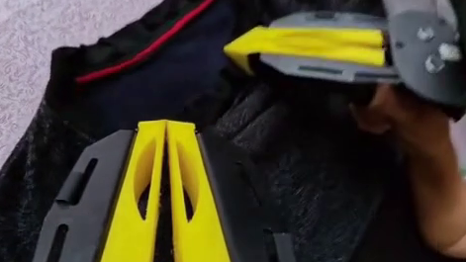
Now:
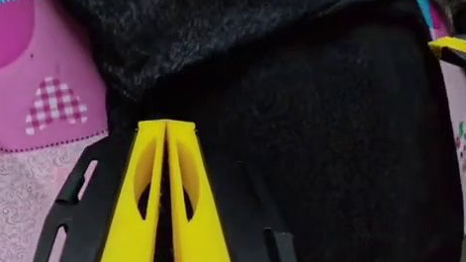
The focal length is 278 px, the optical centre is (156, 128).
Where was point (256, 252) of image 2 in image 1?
on the gripper
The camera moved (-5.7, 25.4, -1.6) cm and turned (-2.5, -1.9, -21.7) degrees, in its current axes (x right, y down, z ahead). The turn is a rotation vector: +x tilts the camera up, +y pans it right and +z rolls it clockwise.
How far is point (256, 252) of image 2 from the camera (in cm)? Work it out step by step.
Same point in image 1: it moves with the camera, so can't triangulate
Depth by eye ~ 6.9 cm
